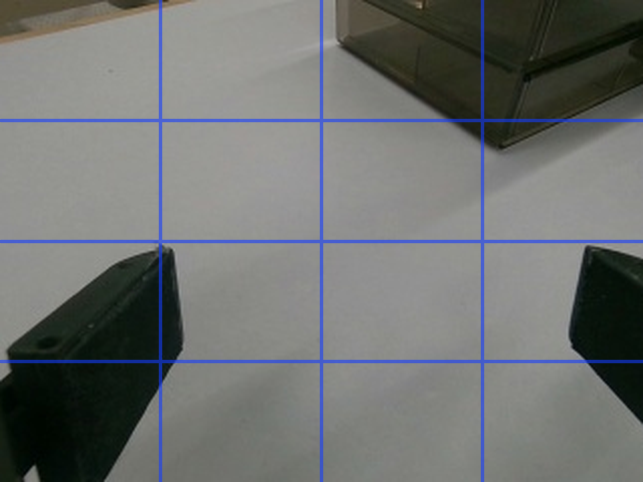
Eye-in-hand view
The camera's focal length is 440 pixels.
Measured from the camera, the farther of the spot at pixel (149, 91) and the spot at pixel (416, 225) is the spot at pixel (149, 91).
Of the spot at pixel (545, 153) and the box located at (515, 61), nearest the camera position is the box located at (515, 61).
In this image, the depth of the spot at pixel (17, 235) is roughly 0.168 metres.
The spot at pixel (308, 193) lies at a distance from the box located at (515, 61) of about 0.094 metres.
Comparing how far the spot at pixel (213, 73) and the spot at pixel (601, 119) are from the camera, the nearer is the spot at pixel (601, 119).
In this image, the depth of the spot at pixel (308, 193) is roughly 0.178 metres.
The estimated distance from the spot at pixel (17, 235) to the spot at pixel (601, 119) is 0.261 metres.
